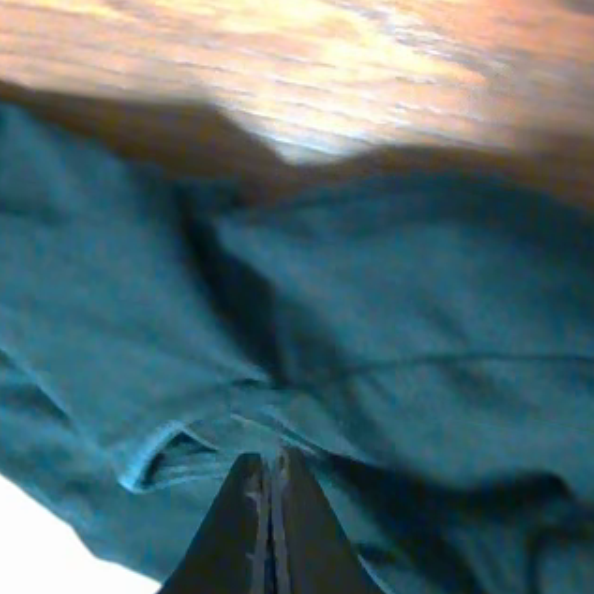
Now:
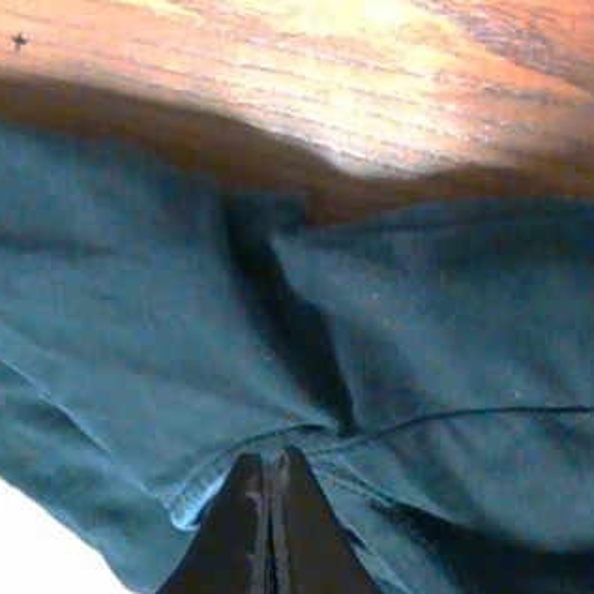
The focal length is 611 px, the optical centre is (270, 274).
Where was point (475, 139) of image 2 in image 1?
[387, 122]
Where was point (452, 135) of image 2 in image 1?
[368, 120]
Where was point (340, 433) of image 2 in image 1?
[273, 387]
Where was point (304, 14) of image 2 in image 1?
[231, 15]
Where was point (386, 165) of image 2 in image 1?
[313, 150]
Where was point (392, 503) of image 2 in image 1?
[320, 453]
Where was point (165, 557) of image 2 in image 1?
[128, 524]
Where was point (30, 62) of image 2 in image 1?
out of view
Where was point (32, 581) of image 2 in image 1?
[12, 563]
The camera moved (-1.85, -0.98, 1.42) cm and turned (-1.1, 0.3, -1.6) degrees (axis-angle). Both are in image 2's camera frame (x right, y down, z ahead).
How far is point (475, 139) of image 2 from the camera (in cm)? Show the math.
Match in image 1: (387, 122)
Lens distortion: small
With the camera's turn undone = (387, 122) rotated by (1.1, -0.3, 1.6) degrees = (389, 113)
Disparity in x = 389 − 475 = -86 px
Pixels from centre = 389 − 270 = 119 px
Depth = (focal length × move right − pixels from centre × move ahead) / disparity = (611 × (-1.85) − 119 × 1.42) / (-86) = (-1130.35 − 168.98) / (-86) = -1299.33 / (-86) = 15.1 cm
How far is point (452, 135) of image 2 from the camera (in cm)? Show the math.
Match in image 1: (368, 120)
Lens distortion: small
With the camera's turn undone = (368, 120) rotated by (1.1, -0.3, 1.6) degrees = (370, 110)
Disparity in x = 370 − 452 = -82 px
Pixels from centre = 370 − 270 = 100 px
Depth = (focal length × move right − pixels from centre × move ahead) / disparity = (611 × (-1.85) − 100 × 1.42) / (-82) = (-1130.35 − 142) / (-82) = -1272.35 / (-82) = 15.5 cm
